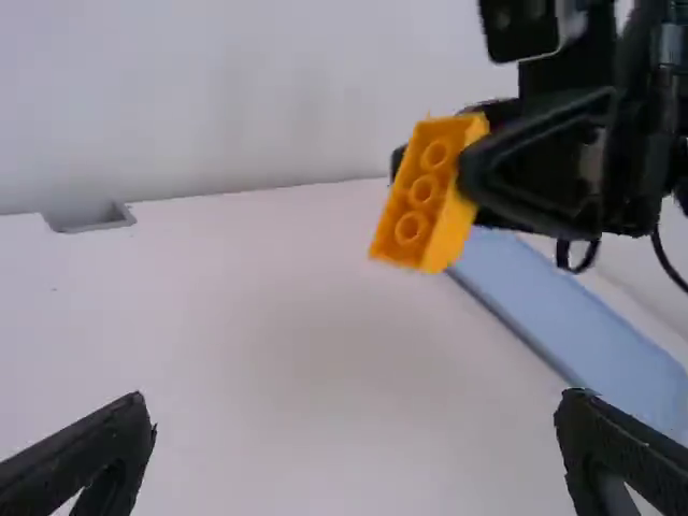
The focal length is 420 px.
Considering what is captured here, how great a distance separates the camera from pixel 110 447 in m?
0.078

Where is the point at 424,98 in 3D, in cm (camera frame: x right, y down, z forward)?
(11.4, -26.4, 67.5)

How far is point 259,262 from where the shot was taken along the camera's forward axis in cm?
41.7

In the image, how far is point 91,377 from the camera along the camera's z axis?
26.2 centimetres

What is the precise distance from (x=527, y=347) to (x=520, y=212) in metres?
0.392

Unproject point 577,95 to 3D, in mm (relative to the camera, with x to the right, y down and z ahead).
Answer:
(94, -70, 174)

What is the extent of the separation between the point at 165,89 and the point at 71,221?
142 millimetres

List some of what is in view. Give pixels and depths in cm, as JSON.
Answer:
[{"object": "block", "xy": [421, 199], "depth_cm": 16.5}]

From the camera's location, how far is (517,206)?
170mm

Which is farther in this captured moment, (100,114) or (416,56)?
(416,56)

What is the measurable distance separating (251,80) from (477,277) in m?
0.381

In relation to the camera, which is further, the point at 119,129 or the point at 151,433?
the point at 119,129

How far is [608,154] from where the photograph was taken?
181mm

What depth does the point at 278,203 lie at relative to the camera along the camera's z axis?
518mm

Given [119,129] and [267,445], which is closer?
[267,445]

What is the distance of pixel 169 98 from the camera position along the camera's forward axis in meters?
0.382

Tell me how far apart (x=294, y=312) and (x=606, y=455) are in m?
0.324

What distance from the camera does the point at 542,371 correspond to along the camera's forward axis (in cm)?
48.7
